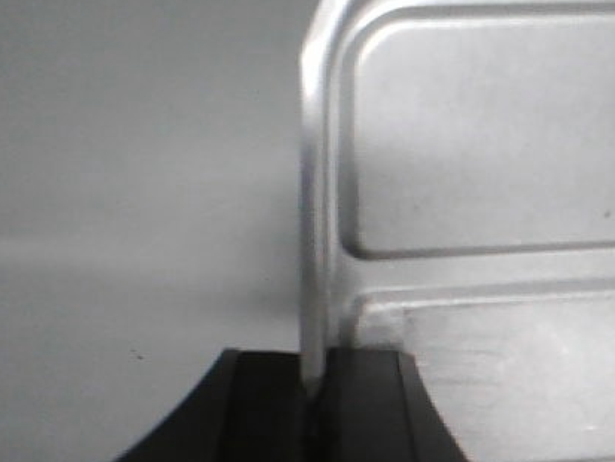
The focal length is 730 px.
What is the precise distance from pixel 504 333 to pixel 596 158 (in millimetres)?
31

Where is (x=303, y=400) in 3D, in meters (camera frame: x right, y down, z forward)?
(-0.001, 0.023, 0.100)

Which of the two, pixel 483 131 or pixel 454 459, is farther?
pixel 483 131

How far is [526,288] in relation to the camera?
120 millimetres

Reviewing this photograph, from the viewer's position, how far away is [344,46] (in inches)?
4.57

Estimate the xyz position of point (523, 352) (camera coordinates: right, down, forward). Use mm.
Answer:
(36, 20, 122)

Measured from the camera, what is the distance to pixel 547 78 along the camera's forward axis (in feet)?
0.372

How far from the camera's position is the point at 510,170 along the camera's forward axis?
0.116 metres

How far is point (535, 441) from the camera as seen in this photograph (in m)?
0.127

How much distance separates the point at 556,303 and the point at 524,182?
0.82 inches

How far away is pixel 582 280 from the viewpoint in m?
0.121

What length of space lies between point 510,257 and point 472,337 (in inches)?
0.57

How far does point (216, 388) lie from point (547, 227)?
0.193ft

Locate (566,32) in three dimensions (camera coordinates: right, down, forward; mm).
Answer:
(40, -30, 114)

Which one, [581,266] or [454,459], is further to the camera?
[581,266]

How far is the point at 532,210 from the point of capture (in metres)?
0.118

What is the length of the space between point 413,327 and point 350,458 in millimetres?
39

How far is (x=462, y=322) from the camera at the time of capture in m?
0.119

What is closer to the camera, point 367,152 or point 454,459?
point 454,459

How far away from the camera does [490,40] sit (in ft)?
0.365
